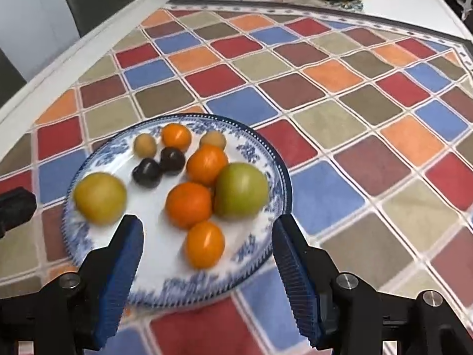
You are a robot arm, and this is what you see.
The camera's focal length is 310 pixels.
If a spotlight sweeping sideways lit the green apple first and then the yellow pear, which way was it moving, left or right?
left
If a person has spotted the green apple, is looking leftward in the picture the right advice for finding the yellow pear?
yes
